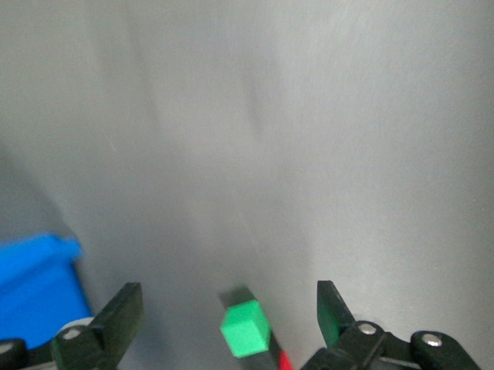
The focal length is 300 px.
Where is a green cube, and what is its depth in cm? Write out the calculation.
Pixel: (245, 329)
Endpoints: (238, 304), (253, 353)
Apparent size = √((253 − 238)² + (353 − 304)²) = 51 px
Physical size ≈ 4.9 cm
Distance from the camera = focal length × physical size ÷ apparent size = 300 × 4.9 ÷ 51 = 28.8 cm
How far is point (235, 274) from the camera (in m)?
0.320
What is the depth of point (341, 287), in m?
0.303
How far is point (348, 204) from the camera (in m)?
0.285
